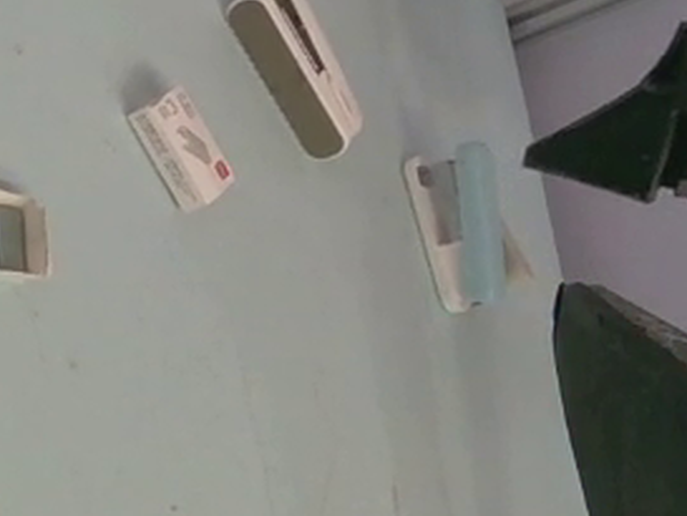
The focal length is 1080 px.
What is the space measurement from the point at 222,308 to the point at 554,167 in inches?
8.82

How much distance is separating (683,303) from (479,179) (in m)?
0.295

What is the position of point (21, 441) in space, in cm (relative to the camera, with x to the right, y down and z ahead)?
(-12.1, 6.8, 39.9)

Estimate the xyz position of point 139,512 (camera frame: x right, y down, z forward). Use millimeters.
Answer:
(-84, 103, 442)

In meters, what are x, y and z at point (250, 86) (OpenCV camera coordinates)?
(-0.053, -0.096, 0.598)

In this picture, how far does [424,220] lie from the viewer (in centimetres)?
72.1

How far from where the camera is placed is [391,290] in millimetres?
669

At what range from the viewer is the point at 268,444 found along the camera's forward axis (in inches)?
20.68

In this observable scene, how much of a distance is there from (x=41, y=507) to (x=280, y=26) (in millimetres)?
301

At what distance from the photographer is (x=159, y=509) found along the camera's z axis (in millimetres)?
452

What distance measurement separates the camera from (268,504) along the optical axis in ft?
1.684

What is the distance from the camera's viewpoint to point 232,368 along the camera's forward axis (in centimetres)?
51.8

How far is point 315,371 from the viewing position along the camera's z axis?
57.8cm

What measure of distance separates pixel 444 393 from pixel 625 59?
426mm

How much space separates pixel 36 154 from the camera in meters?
0.442

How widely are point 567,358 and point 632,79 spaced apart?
863mm

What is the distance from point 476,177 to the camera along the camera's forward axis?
703 mm
